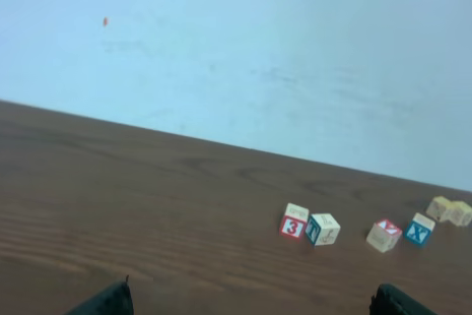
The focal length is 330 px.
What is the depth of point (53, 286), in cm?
29.2
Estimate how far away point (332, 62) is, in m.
0.542
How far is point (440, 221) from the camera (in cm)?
55.1
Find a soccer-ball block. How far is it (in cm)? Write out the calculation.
Location: (324, 228)
Edge pixels: (306, 229), (339, 229)
Span in the image = 339 − 306 = 33 px
Actual span ≈ 4.2 cm
Distance from the camera = focal length × actual span ÷ span in the image = 330 × 4.2 ÷ 33 = 42.0 cm
